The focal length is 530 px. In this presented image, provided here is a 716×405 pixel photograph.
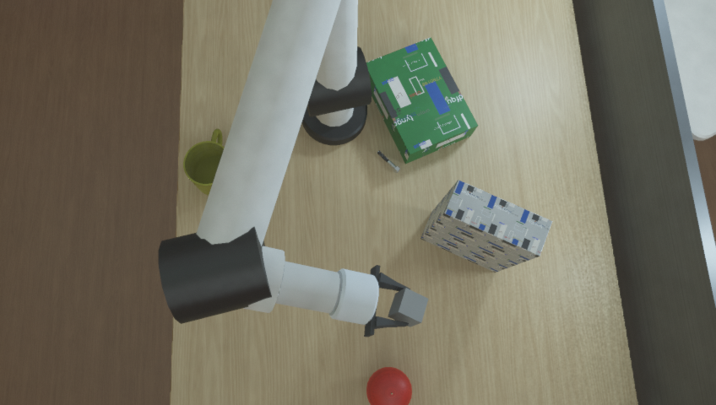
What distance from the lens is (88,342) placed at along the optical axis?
1642mm

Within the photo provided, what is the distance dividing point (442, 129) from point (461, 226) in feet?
0.848

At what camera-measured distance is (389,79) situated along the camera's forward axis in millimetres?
1040

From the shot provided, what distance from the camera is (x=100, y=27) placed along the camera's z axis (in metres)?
1.900

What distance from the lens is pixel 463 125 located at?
1025mm

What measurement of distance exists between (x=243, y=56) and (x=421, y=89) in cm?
37.9

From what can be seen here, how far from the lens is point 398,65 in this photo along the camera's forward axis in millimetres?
1049

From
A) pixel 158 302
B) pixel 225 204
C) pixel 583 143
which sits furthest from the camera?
pixel 158 302

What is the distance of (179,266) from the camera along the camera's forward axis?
0.588 m

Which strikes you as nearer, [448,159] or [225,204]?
[225,204]

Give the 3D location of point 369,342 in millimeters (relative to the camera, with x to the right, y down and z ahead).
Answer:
(21, 260, 978)

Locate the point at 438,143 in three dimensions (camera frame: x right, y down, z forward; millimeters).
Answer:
(156, -114, 1026)

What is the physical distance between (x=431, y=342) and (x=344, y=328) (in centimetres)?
16.2

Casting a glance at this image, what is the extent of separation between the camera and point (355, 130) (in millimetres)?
1039

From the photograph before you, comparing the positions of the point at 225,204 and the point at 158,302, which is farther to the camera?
the point at 158,302

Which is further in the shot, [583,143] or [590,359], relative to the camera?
[583,143]

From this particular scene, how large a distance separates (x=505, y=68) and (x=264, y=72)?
2.227 ft

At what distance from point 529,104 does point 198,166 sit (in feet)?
2.264

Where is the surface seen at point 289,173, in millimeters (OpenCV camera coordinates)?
(-136, -58, 1048)

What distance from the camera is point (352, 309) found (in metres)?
0.655

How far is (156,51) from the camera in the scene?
188.7cm

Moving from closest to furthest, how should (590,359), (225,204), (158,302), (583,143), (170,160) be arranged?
(225,204) → (590,359) → (583,143) → (158,302) → (170,160)

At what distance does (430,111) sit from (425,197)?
0.169 meters
